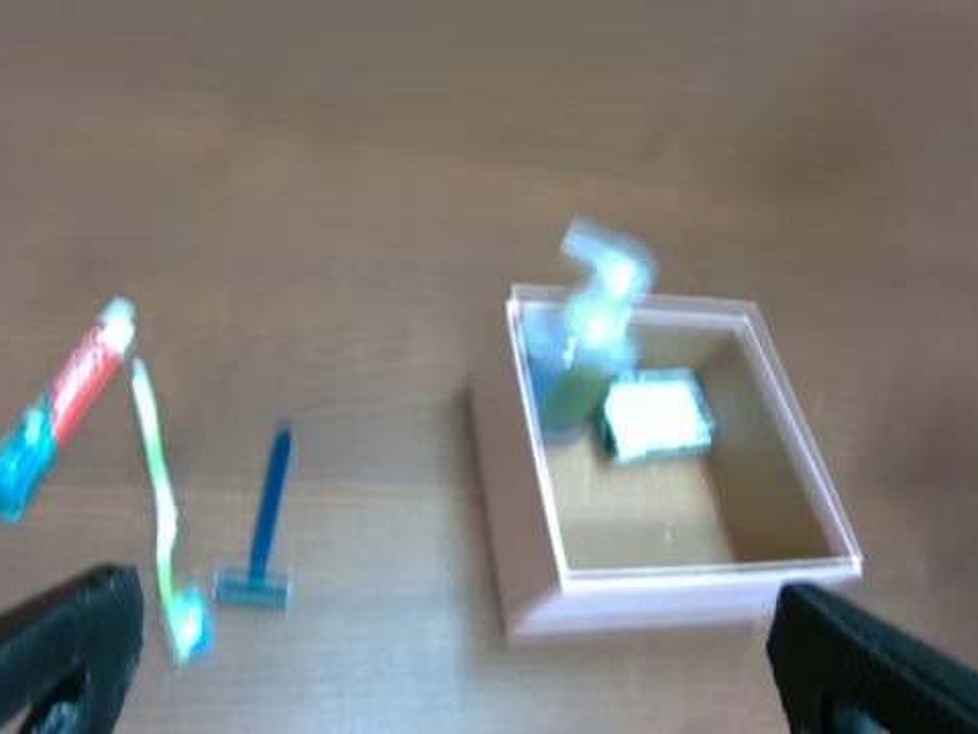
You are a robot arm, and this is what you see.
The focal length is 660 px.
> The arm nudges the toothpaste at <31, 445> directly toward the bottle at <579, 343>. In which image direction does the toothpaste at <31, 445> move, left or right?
right
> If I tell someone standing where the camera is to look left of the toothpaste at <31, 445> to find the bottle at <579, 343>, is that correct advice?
no
